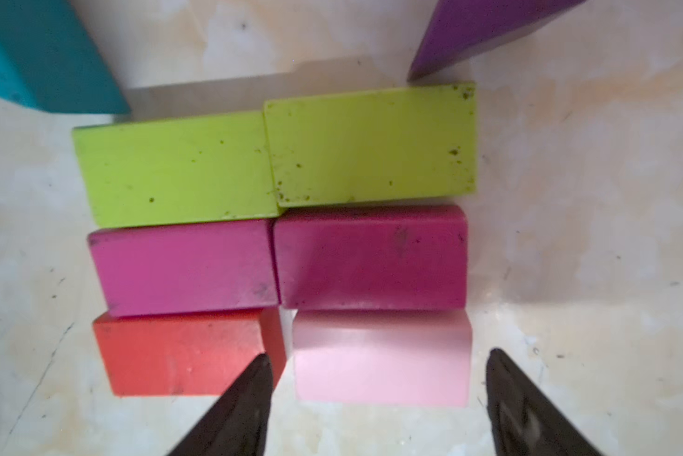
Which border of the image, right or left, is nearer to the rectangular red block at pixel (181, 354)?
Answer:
left
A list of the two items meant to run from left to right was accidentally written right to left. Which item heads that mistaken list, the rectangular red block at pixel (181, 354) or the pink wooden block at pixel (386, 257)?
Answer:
the pink wooden block
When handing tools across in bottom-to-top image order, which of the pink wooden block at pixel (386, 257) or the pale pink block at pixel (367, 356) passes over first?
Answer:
the pale pink block
